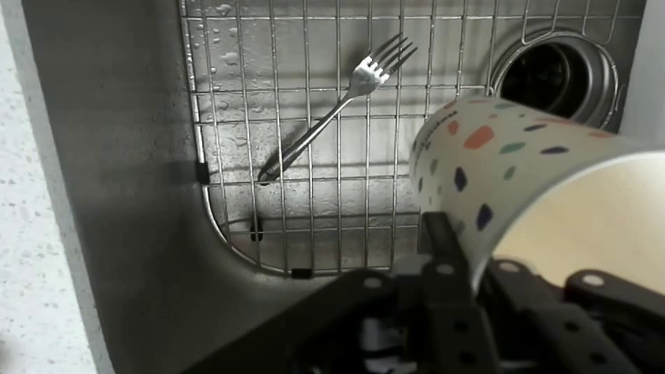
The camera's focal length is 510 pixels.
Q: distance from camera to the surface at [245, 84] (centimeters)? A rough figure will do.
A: Roughly 45 cm.
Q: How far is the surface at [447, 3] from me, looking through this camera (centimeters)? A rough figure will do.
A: 44 cm from the camera.
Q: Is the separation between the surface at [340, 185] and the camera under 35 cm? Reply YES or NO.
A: NO.
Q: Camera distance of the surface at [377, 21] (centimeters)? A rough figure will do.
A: I'd estimate 44 cm.
